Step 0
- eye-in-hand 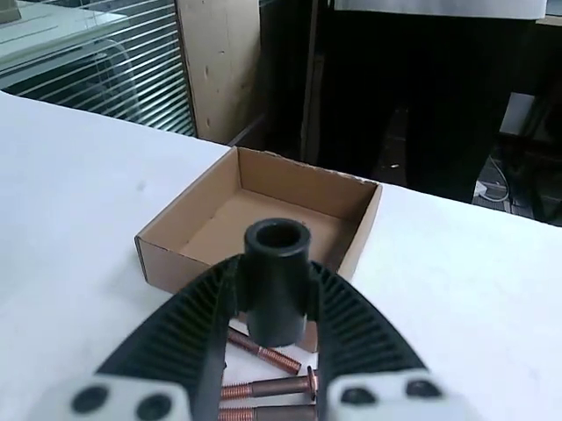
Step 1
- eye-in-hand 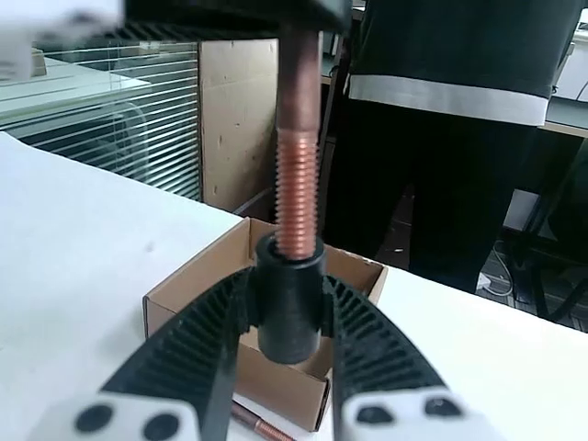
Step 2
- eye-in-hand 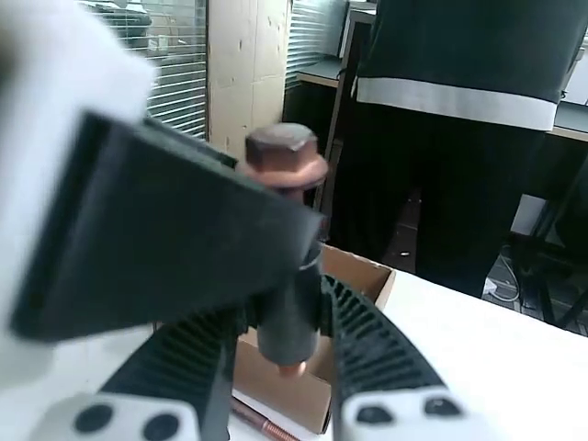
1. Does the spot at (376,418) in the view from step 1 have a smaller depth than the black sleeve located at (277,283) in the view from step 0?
Yep
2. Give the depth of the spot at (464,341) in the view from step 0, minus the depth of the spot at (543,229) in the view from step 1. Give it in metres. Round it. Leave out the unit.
-1.40
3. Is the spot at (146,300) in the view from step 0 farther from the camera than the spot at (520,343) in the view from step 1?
Nope
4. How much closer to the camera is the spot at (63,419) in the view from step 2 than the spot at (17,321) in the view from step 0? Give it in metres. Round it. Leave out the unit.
0.22
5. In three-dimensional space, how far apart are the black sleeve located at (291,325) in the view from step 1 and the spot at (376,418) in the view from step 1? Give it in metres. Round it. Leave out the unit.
0.06
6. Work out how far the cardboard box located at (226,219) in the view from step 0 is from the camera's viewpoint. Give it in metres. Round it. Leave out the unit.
0.39
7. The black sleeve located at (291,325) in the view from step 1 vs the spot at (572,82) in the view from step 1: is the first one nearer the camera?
Yep
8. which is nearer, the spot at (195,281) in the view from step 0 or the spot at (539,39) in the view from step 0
spot at (195,281) in the view from step 0
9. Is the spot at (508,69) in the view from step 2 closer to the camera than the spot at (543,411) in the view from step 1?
Nope
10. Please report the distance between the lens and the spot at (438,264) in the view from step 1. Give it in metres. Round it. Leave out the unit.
0.93
